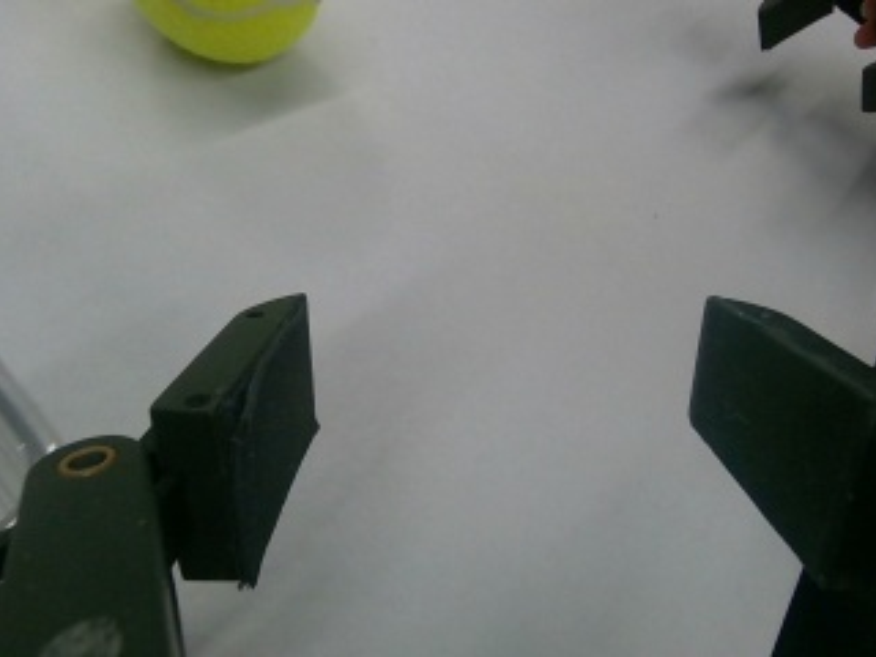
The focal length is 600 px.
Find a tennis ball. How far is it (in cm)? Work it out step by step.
Position in the image: (231, 31)
Edges: (160, 31), (305, 31)
Span in the image = 305 - 160 = 145 px
Physical span ≈ 4.5 cm
Depth = focal length · physical span / span in the image = 600 · 4.5 / 145 = 18.6 cm
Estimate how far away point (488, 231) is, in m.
0.219
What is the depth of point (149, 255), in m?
0.169
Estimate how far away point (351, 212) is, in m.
0.201
